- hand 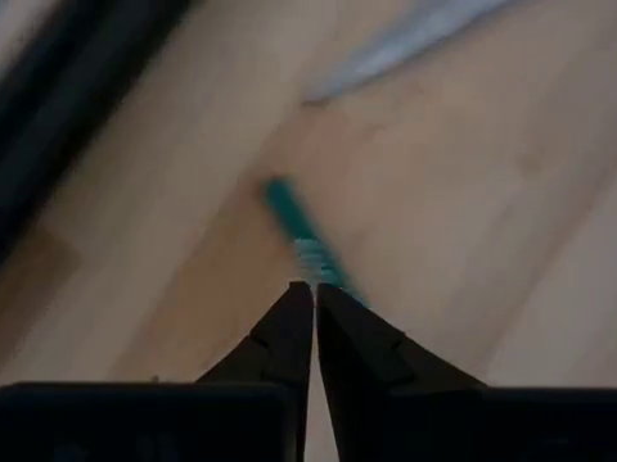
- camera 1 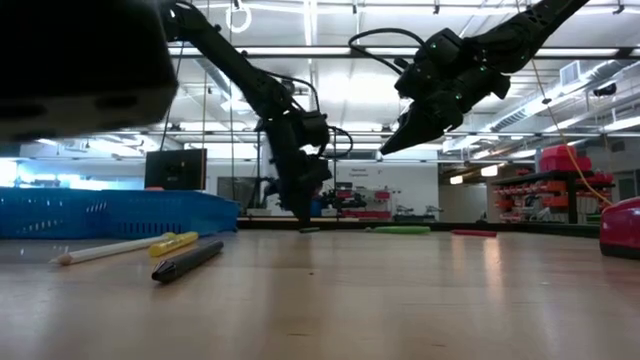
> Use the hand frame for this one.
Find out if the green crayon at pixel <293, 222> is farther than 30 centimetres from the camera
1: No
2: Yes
1
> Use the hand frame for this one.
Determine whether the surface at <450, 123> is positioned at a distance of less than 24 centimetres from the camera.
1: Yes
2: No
1
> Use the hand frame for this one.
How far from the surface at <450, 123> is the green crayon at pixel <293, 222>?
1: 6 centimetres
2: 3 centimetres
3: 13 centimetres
1
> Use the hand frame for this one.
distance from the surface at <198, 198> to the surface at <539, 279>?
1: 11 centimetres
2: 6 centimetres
1
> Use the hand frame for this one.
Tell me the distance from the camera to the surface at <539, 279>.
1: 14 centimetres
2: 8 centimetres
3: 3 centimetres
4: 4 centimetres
1
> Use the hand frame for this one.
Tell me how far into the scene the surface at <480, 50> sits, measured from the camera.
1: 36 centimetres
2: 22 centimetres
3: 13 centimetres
3
